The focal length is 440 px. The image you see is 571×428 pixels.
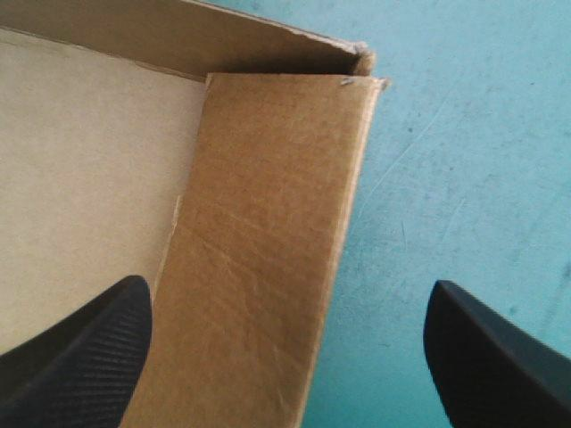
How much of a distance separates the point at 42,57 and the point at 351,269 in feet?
0.657

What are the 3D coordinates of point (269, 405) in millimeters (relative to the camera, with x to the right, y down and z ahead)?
(-5, 68, 143)

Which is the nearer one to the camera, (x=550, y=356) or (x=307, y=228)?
(x=550, y=356)

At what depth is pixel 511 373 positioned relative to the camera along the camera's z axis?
8.1 cm

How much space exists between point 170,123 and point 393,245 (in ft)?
0.457

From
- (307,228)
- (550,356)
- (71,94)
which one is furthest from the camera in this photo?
(71,94)

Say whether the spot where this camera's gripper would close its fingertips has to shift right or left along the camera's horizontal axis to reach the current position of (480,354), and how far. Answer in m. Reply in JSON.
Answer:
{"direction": "right", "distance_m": 0.040}

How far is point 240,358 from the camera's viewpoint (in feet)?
0.519

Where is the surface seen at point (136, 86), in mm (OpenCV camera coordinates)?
(-79, -57, 236)

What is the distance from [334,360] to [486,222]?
115 millimetres

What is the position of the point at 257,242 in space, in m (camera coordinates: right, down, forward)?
(-0.010, 0.018, 0.162)

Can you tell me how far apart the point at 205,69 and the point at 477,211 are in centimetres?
16.5

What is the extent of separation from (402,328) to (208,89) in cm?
16.7

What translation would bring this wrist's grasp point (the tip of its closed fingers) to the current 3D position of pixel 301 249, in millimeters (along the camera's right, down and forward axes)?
(4, -14, 21)

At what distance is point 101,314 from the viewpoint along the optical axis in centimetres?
9.5

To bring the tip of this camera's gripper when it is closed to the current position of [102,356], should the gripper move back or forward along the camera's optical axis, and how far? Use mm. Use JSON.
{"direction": "back", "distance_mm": 29}

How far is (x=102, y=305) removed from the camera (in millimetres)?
99

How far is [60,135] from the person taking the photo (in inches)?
9.30

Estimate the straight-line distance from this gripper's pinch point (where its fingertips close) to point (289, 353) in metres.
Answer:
0.025

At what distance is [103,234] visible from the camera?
23.9cm

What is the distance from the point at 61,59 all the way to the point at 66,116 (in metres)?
0.030

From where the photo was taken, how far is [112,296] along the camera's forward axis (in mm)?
104

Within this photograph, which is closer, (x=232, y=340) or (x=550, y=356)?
(x=550, y=356)

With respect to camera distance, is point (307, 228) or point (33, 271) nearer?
point (307, 228)

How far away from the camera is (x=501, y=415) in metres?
0.084

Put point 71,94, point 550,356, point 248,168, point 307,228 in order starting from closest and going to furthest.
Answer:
point 550,356 → point 307,228 → point 248,168 → point 71,94

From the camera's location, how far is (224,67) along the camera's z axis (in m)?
0.203
